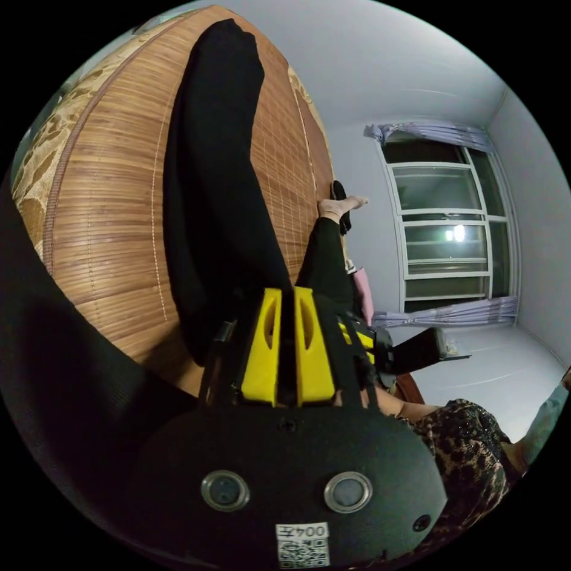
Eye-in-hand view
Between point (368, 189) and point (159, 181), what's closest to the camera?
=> Point (159, 181)
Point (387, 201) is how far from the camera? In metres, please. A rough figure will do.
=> 1.9 m
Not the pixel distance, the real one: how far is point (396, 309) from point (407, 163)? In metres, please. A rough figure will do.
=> 2.1 m
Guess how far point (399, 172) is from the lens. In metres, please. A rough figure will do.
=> 1.8 m
